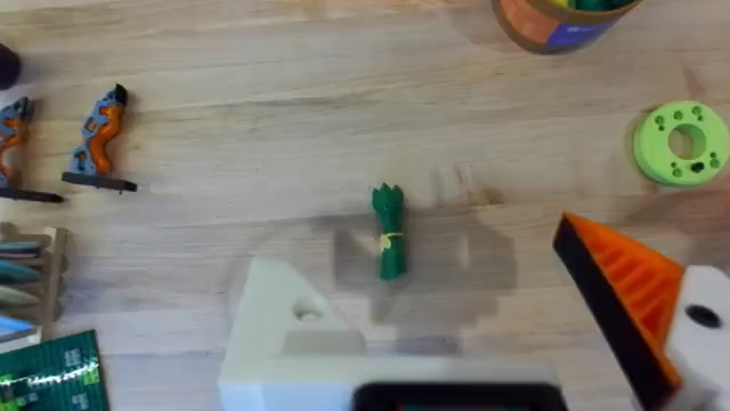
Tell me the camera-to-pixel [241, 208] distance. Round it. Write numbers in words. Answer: forty-seven centimetres
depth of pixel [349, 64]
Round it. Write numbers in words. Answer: forty-eight centimetres
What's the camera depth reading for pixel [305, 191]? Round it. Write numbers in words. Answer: forty-seven centimetres
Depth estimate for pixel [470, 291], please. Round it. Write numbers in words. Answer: forty-five centimetres
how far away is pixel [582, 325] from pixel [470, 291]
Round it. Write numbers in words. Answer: twelve centimetres
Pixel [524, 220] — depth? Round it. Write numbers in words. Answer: forty-five centimetres
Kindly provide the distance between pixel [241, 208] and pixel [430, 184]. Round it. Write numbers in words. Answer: twenty-one centimetres
